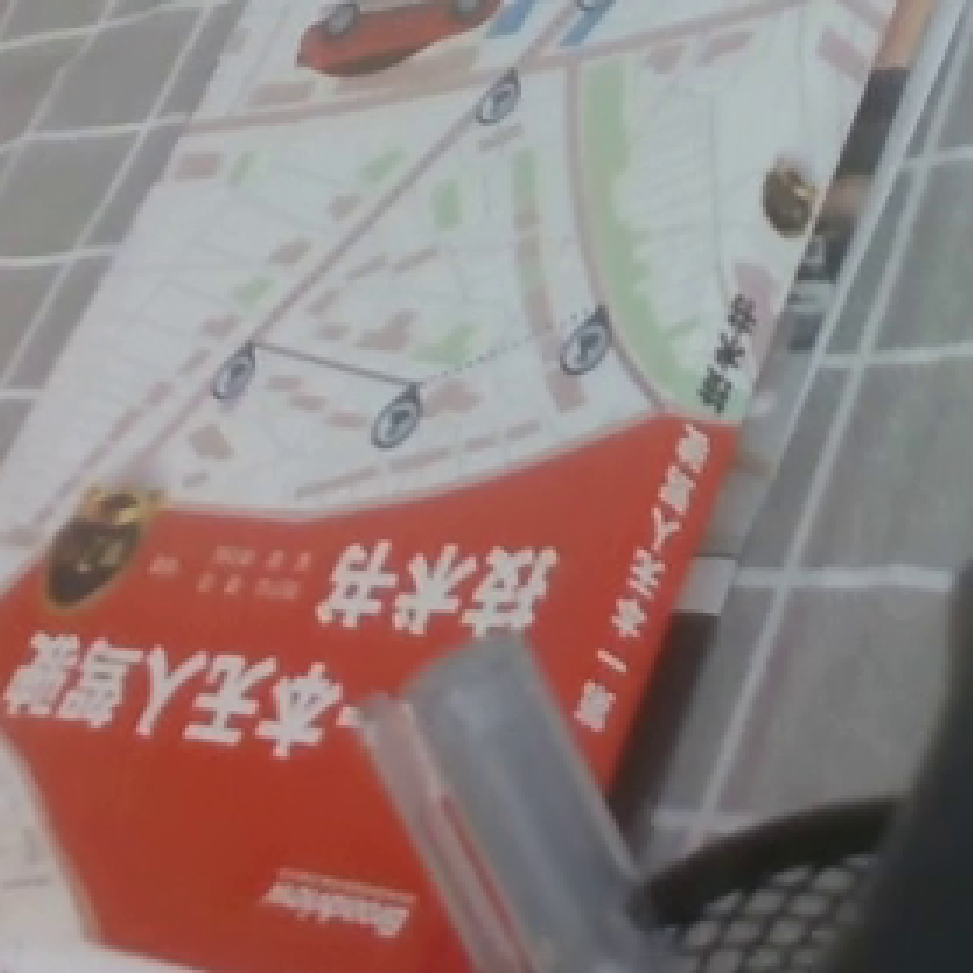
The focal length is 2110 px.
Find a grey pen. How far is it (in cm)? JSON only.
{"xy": [537, 866], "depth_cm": 14.7}
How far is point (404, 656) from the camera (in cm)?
32.7
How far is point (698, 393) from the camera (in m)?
0.328
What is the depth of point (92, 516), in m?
0.396
